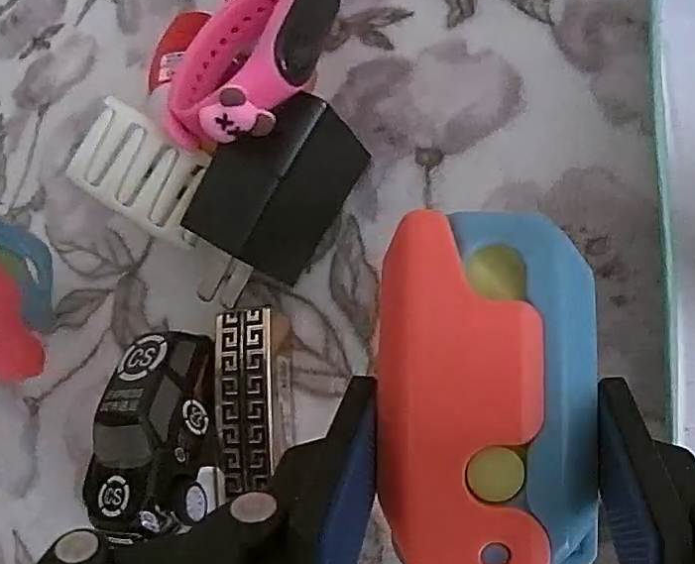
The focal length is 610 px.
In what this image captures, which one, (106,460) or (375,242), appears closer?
(106,460)

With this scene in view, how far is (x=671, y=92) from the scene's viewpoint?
16.1 cm

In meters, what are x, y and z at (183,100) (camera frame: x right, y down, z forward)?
(-0.051, -0.053, 0.175)

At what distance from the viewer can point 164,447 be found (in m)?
0.157

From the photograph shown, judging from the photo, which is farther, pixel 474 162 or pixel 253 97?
pixel 474 162

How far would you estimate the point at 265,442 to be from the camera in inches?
6.64

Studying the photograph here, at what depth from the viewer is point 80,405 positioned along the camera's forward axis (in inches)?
8.55

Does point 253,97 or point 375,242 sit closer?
point 253,97

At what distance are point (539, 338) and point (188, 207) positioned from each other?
0.111 metres

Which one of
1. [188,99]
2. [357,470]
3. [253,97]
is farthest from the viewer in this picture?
[188,99]

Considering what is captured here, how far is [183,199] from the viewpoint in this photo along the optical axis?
0.185m

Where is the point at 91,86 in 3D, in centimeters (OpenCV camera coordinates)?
(-12.8, -9.0, 26.9)

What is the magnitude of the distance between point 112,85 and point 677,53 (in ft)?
0.783

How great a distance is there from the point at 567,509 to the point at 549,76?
0.458 feet

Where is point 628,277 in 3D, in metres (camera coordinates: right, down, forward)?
(0.077, -0.001, 0.156)

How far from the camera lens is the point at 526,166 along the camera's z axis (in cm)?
17.6

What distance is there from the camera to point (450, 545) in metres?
0.099

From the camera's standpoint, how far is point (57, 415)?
22.1 cm

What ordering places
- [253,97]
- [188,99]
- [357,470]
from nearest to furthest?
[357,470] < [253,97] < [188,99]

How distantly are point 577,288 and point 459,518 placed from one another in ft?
0.154

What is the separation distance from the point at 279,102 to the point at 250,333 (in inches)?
2.63

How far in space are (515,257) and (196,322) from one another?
0.129m

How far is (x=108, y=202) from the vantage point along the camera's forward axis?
0.595 feet
